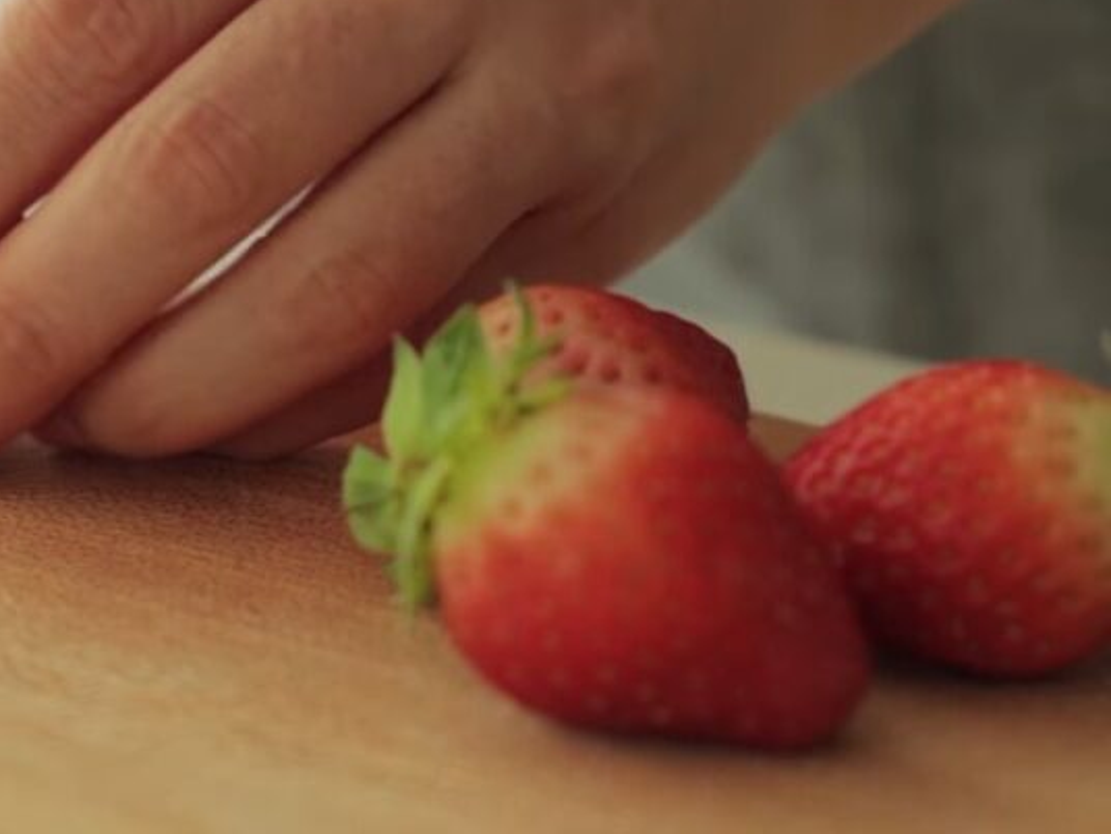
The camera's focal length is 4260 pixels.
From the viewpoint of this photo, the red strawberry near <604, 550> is 37.5 centimetres away.
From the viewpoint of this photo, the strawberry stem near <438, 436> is 38.0 centimetres away.
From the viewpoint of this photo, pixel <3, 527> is 43.7 centimetres away.
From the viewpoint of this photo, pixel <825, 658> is 38.2 centimetres away.
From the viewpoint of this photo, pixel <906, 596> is 40.2 centimetres away.
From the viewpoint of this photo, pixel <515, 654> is 38.2 centimetres away.
